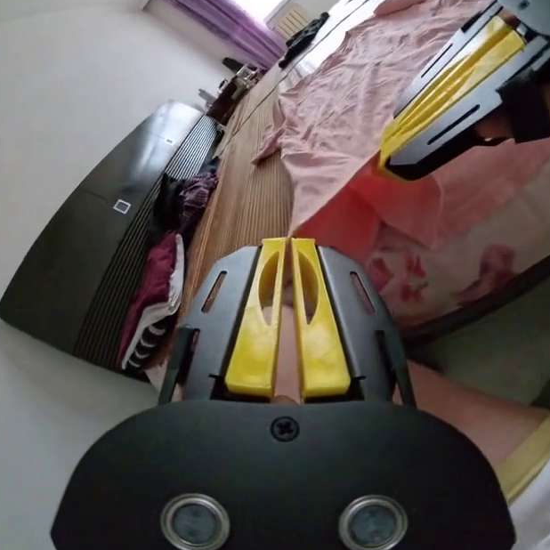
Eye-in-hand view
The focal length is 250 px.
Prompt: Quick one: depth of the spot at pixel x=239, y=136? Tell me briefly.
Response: Depth: 1.30m.

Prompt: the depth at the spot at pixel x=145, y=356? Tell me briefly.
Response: Approximately 0.95m.

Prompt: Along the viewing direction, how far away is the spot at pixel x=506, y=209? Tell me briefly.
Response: That's 0.20m.

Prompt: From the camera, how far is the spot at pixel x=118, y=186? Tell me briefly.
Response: 1.51m or so.

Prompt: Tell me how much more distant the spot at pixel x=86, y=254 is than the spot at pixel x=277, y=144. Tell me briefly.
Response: The spot at pixel x=86, y=254 is 0.49m farther back.

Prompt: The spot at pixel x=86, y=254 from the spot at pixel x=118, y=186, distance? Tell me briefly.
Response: Straight line: 0.58m.

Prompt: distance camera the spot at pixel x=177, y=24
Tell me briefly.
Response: 3.18m, roughly.

